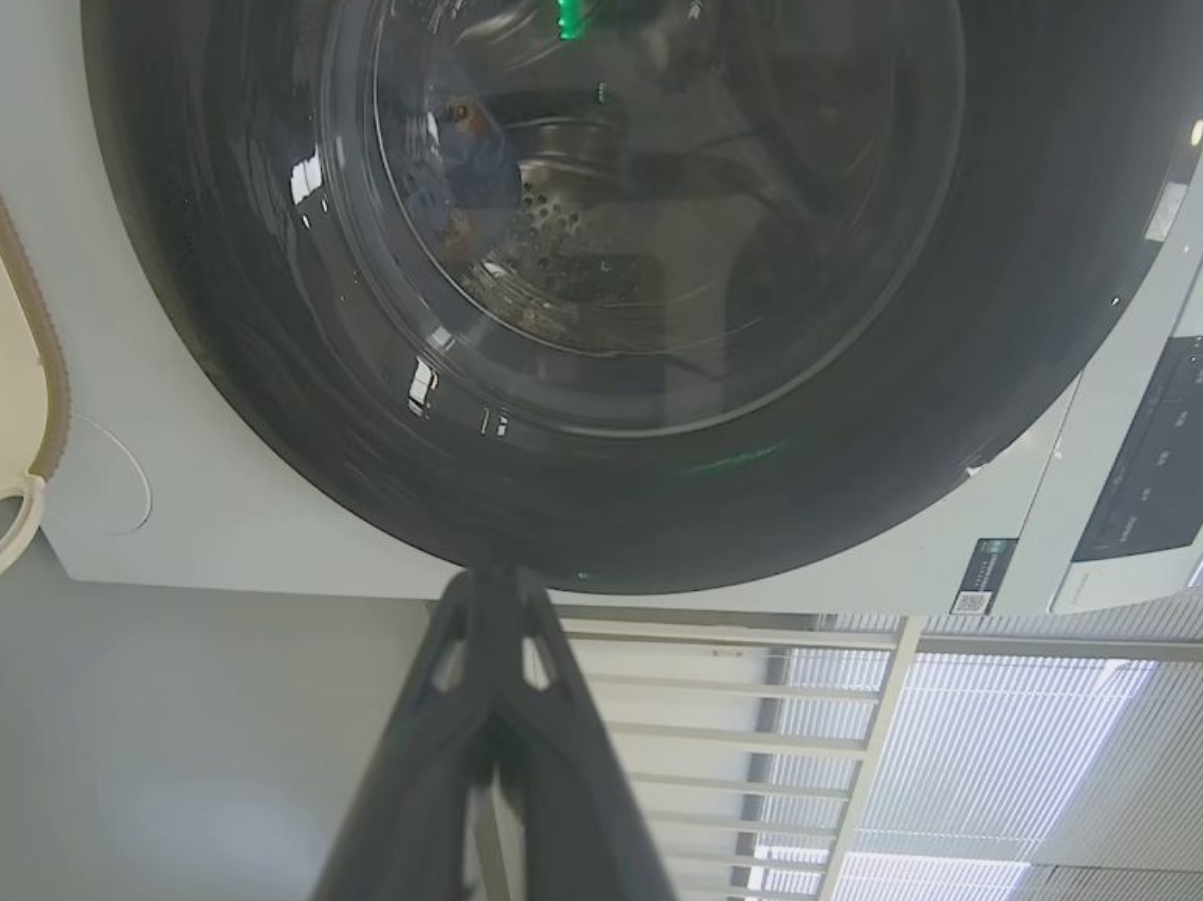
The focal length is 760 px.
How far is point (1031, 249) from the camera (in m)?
0.322
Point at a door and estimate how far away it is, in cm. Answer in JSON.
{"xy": [266, 346], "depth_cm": 38.6}
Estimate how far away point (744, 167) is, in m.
0.374
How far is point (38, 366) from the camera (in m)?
0.417
